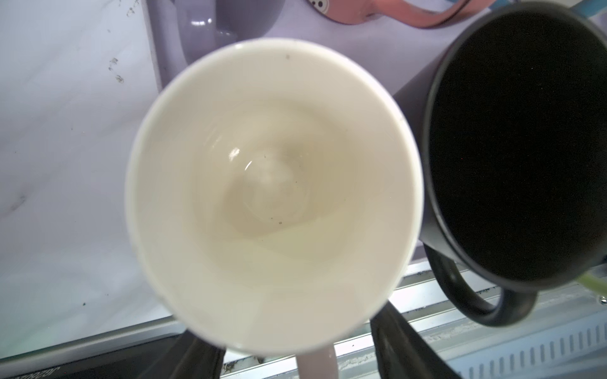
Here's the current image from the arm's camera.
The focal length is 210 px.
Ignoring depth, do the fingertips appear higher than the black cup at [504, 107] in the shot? No
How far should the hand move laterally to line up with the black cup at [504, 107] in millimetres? Right: 104 mm
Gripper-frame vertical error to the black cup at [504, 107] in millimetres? Up: 72 mm
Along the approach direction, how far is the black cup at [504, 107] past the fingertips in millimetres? 49 mm
